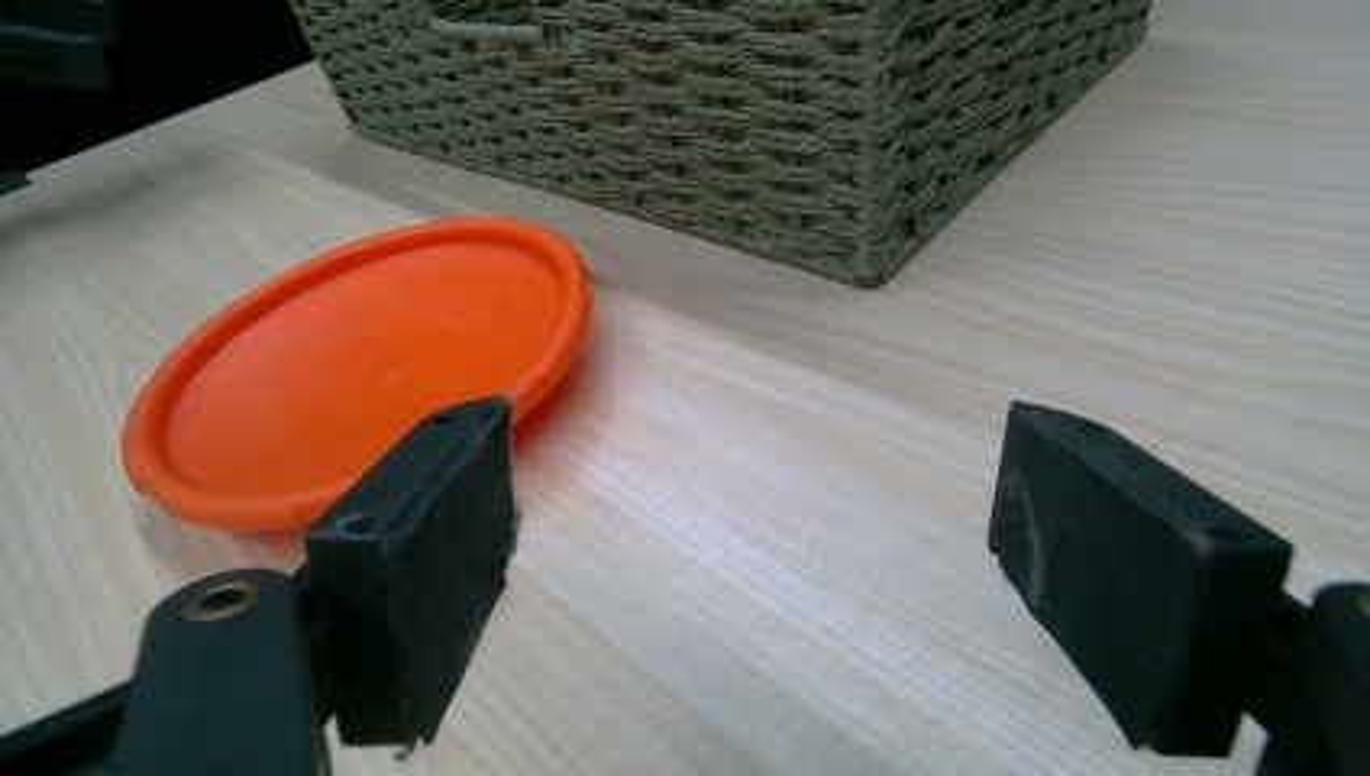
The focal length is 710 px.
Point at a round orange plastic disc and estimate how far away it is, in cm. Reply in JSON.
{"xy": [431, 318], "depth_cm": 25.7}
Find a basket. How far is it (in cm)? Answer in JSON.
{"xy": [793, 127], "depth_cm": 21.8}
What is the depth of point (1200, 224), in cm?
22.8
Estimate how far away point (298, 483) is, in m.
0.204
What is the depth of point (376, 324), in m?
0.259
